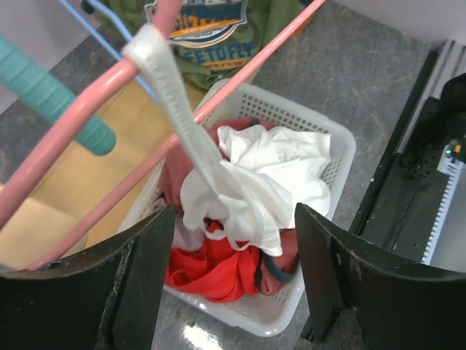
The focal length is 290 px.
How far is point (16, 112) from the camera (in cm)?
57.5
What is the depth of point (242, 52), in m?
0.56
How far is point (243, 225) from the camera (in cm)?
33.2
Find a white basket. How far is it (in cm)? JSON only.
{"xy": [263, 315], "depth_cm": 38.4}
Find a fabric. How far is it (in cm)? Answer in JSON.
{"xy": [217, 273], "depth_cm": 35.7}
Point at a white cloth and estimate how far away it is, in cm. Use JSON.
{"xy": [275, 165], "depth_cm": 41.2}
